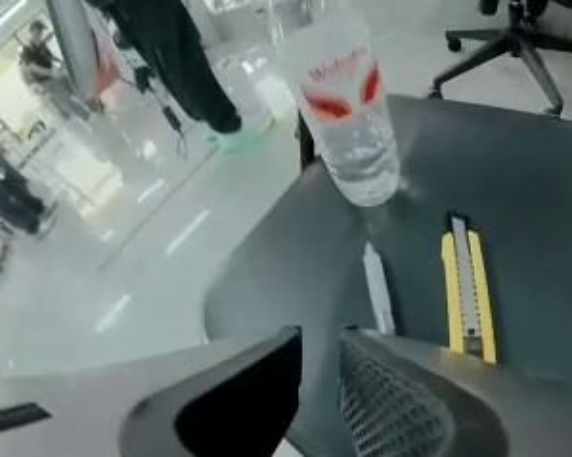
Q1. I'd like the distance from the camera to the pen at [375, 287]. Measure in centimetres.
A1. 21.3 cm

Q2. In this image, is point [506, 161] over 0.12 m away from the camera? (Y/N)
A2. Y

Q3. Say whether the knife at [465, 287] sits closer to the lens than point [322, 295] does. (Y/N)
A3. Y

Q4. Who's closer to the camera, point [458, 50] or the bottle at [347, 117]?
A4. the bottle at [347, 117]

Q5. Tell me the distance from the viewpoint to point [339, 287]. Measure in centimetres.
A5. 23.8 cm

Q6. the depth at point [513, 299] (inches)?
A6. 6.5 in

